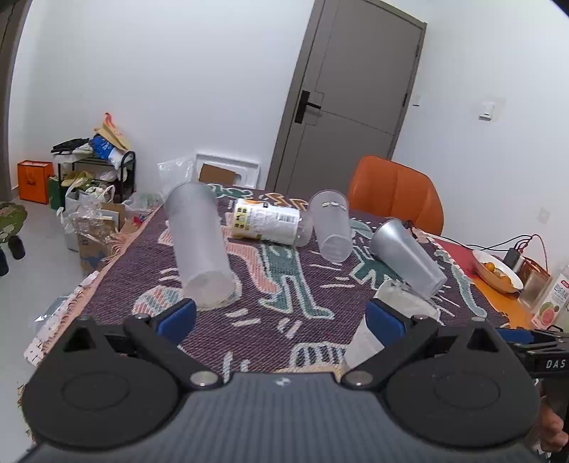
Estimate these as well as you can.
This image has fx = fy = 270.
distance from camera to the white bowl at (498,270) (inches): 22.7
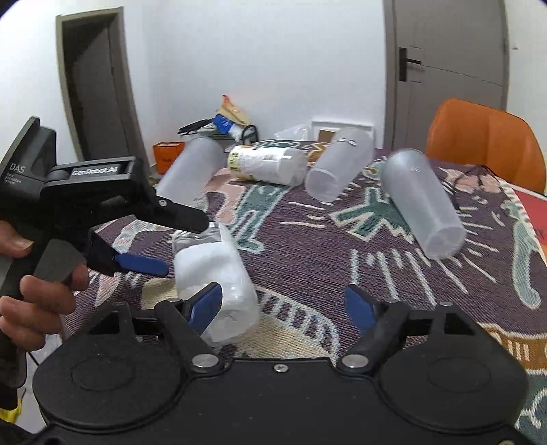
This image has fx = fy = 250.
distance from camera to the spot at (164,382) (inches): 1.8
